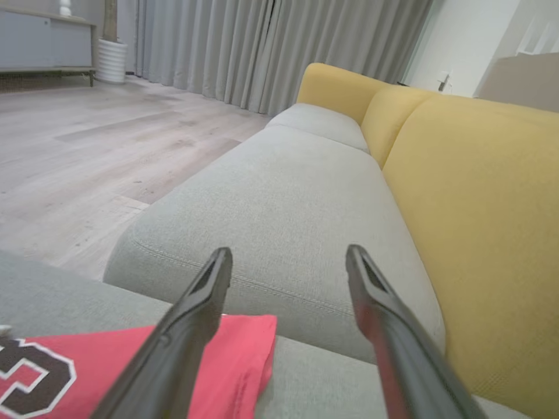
Q: Between the yellow backrest at (524, 233) and pixel (192, 352), which is nearer the lens?
A: Pixel (192, 352)
Q: Estimate how far pixel (267, 398) lies from the yellow backrest at (524, 233) in the physical scene.
A: Around 42.5 centimetres
Q: From this vantage point, how far off is pixel (267, 398)?
A: Around 22.9 centimetres
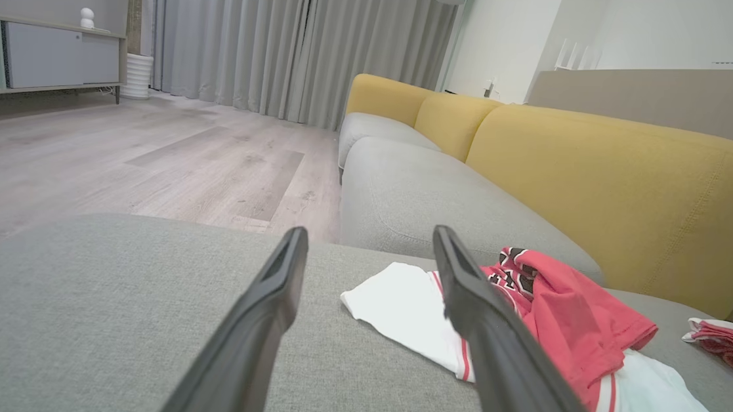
Q: Between the garment at (558, 315) and pixel (439, 52), which is nearer the lens?
A: The garment at (558, 315)
Q: Estimate how far the yellow backrest at (617, 178) lies from the garment at (558, 315) in the physical scene.
A: Around 70.3 centimetres
Q: From this vantage point, how far off is the yellow backrest at (617, 178)?
A: Around 79.7 centimetres
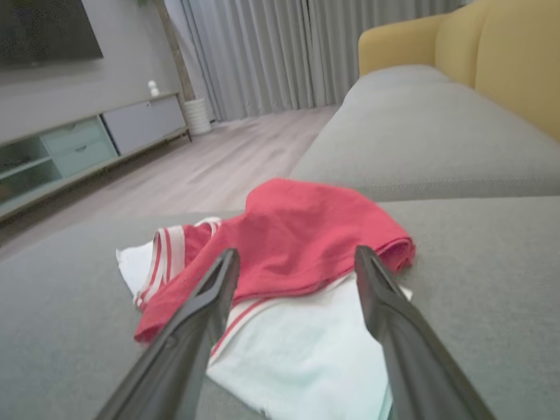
Q: Between the garment at (293, 245) and pixel (56, 185), which is nearer the lens?
A: The garment at (293, 245)
Q: Estimate how far the garment at (293, 245) lies from pixel (101, 30) in the physical scene.
A: Around 321.1 centimetres
Q: From this vantage point, how far off is pixel (217, 80)?
A: Around 382.1 centimetres
